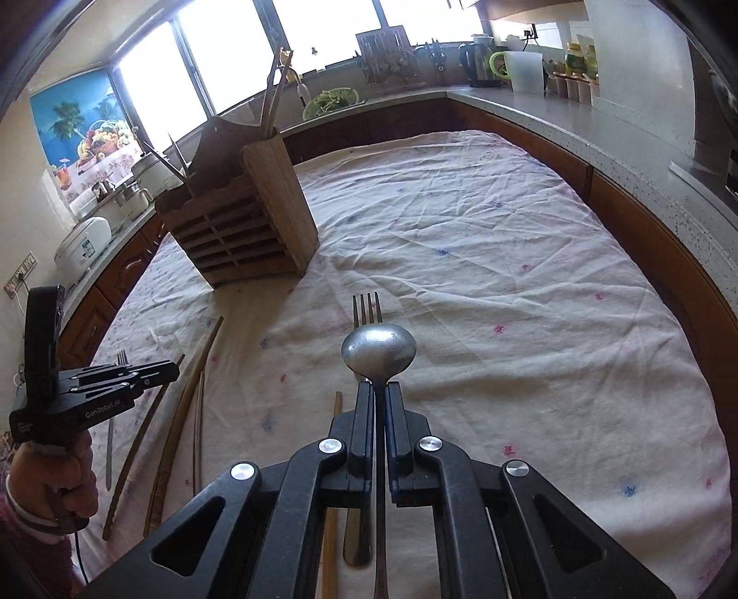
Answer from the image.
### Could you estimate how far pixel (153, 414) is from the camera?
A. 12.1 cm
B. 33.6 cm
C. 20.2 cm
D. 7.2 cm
C.

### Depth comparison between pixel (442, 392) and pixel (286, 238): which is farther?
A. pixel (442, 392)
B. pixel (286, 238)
B.

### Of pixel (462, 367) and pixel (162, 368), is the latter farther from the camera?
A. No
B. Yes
B.

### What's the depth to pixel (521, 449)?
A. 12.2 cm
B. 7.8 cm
A.

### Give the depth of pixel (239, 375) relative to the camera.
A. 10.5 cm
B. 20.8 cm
B.

